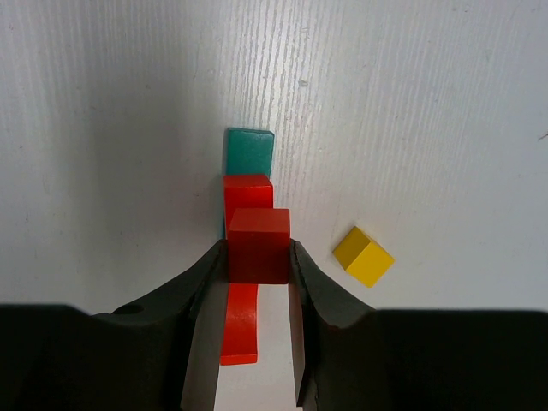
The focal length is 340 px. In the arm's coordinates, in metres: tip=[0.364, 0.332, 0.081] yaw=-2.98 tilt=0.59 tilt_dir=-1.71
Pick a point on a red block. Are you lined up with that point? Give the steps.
Red block: at (258, 235)
Spot straight below the gripper: (260, 247)
Error right in the image ≈ -0.002 m
Error up in the image ≈ 0.009 m
Image right, in the arm's axes = (cos(yaw), sin(yaw)) = (cos(-2.98), sin(-2.98)) = (-0.987, -0.161)
Image up, in the arm's axes = (-sin(yaw), cos(yaw)) = (0.161, -0.987)
Move = error right * image right + error up * image up = -0.002 * (-0.987, -0.161) + 0.009 * (0.161, -0.987) = (0.003, -0.009) m
New position = tip + move = (0.364, 0.332) + (0.003, -0.009) = (0.367, 0.323) m
Distance to move = sqrt(0.003^2 + (-0.009)^2) = 0.009 m
Lined up (within 0.02 m)? 0.009 < 0.02, so yes
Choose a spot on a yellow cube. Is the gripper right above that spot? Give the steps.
Yellow cube: at (360, 256)
Spot straight below the gripper: (260, 247)
Error right in the image ≈ 0.071 m
Error up in the image ≈ -0.031 m
Image right, in the arm's axes = (cos(yaw), sin(yaw)) = (cos(-2.98), sin(-2.98)) = (-0.987, -0.161)
Image up, in the arm's axes = (-sin(yaw), cos(yaw)) = (0.161, -0.987)
Move = error right * image right + error up * image up = 0.071 * (-0.987, -0.161) + (-0.031) * (0.161, -0.987) = (-0.075, 0.019) m
New position = tip + move = (0.364, 0.332) + (-0.075, 0.019) = (0.289, 0.351) m
Distance to move = sqrt((-0.075)^2 + 0.019^2) = 0.077 m
Lined up (within 0.02 m)? 0.077 >= 0.02, so no
